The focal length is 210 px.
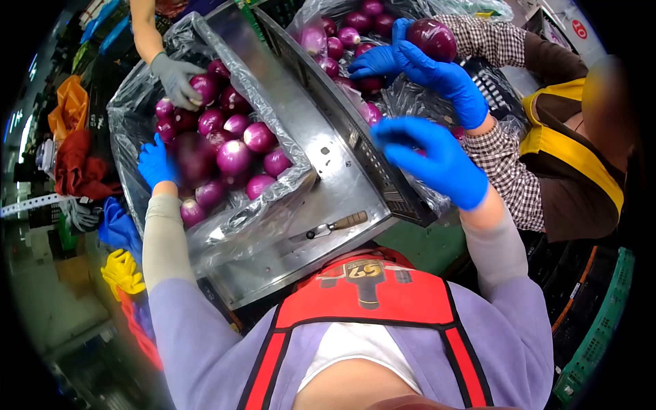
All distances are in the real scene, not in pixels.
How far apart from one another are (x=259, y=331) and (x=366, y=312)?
13.0cm

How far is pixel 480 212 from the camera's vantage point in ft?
0.66

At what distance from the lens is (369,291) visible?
0.24 m

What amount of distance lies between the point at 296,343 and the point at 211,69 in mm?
698

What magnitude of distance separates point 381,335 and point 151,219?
393mm

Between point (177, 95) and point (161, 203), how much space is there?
10.90 inches

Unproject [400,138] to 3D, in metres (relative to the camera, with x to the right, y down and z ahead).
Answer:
(0.091, -0.071, 0.215)

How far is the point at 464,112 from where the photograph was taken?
22.0 cm

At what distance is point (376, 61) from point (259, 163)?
37.6cm

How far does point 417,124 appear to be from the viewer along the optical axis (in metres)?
0.20

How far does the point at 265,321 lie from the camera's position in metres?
0.23

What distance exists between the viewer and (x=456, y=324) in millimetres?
169

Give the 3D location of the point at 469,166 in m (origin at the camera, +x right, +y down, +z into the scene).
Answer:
(0.165, -0.039, 0.186)

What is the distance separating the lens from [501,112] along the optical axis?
0.34m

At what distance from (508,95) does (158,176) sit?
81.6 cm

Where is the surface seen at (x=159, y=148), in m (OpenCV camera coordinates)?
(-0.385, -0.127, 0.386)

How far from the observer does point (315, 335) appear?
0.641ft

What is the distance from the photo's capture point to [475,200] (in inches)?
7.54
